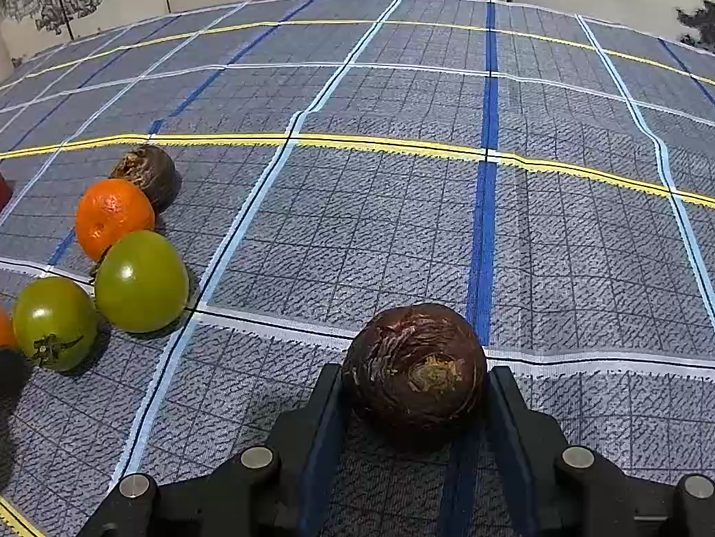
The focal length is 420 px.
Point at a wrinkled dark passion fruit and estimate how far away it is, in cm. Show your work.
Position in the image: (415, 366)
Opposite edges: (371, 425), (466, 320)
Apparent span = sqrt((466 - 371)**2 + (425 - 320)**2) = 142 px
Real span ~ 3.7 cm
Depth = focal length * real span / apparent span = 420 * 3.7 / 142 = 10.9 cm
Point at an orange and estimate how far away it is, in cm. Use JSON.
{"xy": [115, 209], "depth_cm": 13.8}
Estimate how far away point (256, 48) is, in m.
0.309
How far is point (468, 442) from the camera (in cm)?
11.4
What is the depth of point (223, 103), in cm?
24.4
